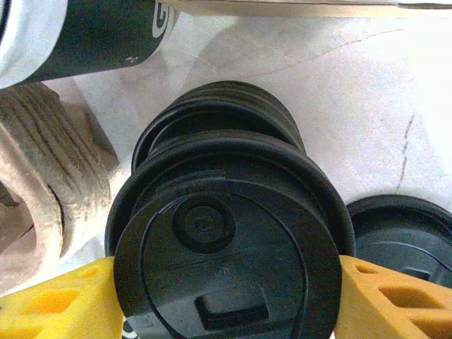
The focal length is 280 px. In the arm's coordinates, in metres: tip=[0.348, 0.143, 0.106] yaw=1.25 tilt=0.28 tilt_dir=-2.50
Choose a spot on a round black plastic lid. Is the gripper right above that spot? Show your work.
Round black plastic lid: at (212, 226)
Going straight down, the gripper lands at: (227, 275)
Offset right in the image ≈ -0.002 m
Offset up in the image ≈ 0.022 m
Image right, in the arm's axes = (cos(yaw), sin(yaw)) = (cos(1.25), sin(1.25)) = (0.315, 0.949)
Image up, in the arm's axes = (-sin(yaw), cos(yaw)) = (-0.949, 0.315)
Move = offset right × image right + offset up × image up = -0.002 × (0.315, 0.949) + 0.022 × (-0.949, 0.315) = (-0.022, 0.005) m
Target = tip + move = (0.348, 0.143) + (-0.022, 0.005) = (0.326, 0.148) m
Distance to move = √((-0.022)² + 0.005²) = 0.023 m
Lined up (within 0.02 m)? 0.023 ≥ 0.02, so no
